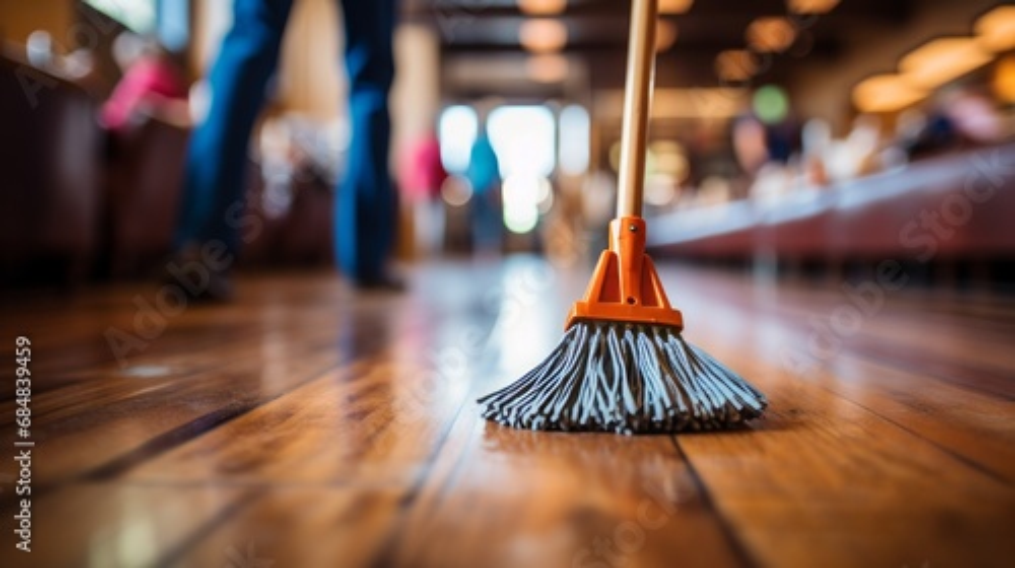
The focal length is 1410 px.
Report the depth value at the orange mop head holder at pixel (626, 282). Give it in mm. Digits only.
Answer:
1622
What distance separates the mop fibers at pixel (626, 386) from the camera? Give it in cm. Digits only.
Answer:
158.3
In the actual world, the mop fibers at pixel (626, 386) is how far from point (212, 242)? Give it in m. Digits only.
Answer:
0.989
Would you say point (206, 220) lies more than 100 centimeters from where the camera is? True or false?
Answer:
true
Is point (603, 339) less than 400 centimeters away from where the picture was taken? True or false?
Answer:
true
